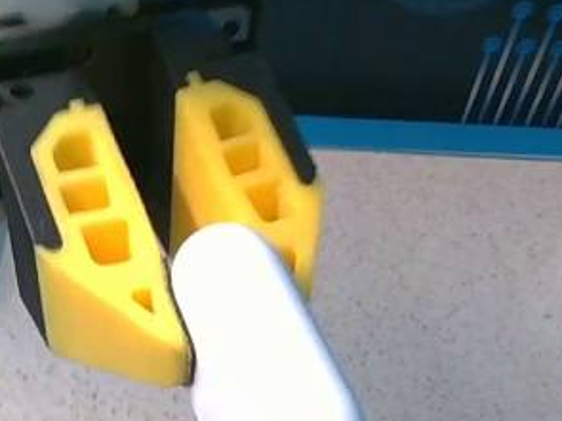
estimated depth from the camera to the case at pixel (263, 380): 14 cm
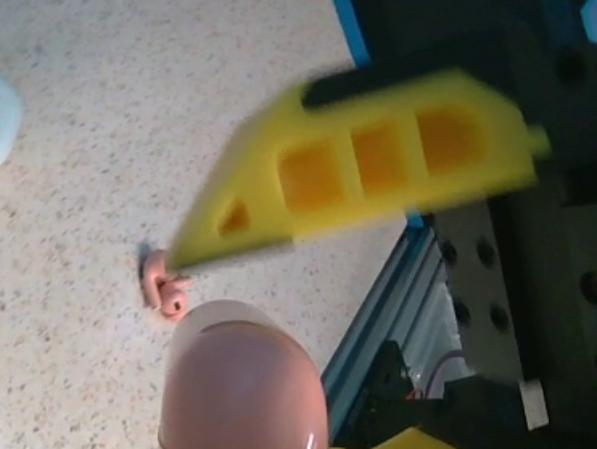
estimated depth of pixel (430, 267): 75 cm
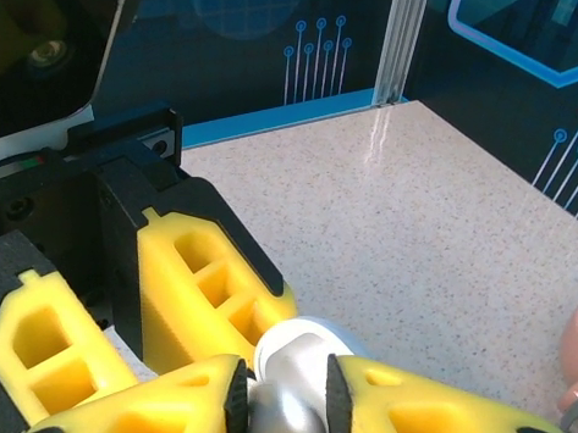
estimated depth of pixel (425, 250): 58 cm
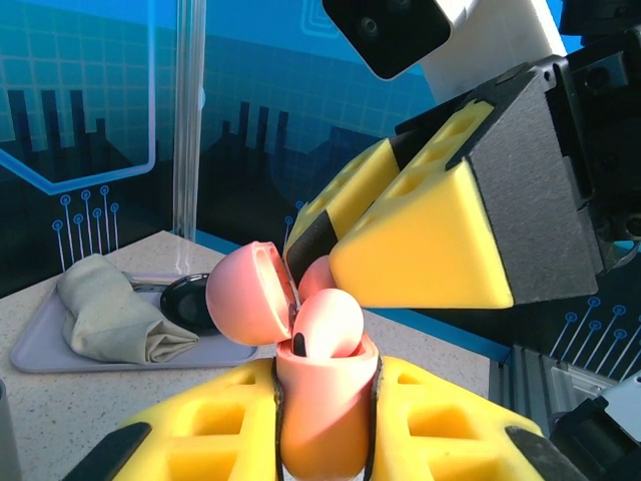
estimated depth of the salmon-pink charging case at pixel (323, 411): 7 cm
